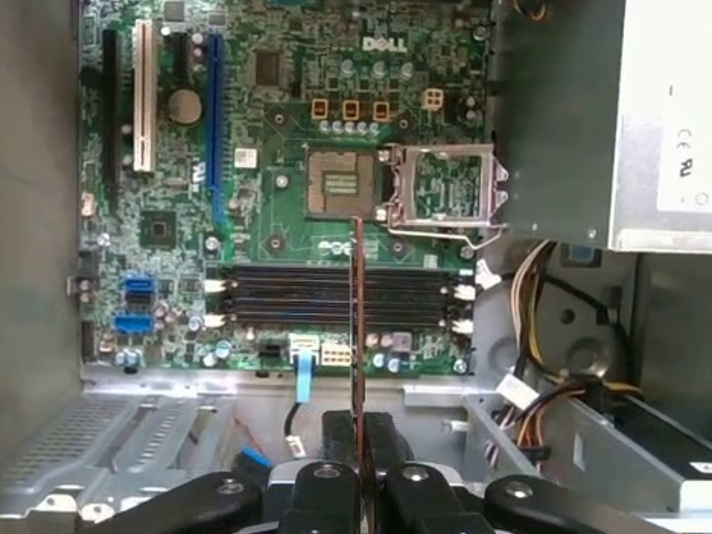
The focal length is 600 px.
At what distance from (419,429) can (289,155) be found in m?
0.20

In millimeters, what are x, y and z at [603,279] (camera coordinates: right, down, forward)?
(159, 8, 400)

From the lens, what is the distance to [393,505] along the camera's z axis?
10.9 cm

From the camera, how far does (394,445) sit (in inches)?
5.63

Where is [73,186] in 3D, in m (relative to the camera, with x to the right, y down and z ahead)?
(-0.170, -0.048, 0.349)

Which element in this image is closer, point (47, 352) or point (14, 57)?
point (14, 57)

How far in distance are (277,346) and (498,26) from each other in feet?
0.78

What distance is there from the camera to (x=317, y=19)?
357 millimetres

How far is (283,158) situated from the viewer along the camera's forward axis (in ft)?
1.20

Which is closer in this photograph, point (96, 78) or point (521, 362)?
point (96, 78)

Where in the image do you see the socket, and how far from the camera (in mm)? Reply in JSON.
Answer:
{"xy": [336, 181], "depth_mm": 368}

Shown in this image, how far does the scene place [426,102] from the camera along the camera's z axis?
0.36m

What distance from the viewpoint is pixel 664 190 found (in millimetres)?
238

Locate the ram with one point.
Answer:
[359,320]

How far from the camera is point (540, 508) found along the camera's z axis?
0.10m

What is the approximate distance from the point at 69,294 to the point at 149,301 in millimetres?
47

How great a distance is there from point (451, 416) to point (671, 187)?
21.7cm

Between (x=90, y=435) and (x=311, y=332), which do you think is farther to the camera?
(x=311, y=332)

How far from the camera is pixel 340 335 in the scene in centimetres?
37.3
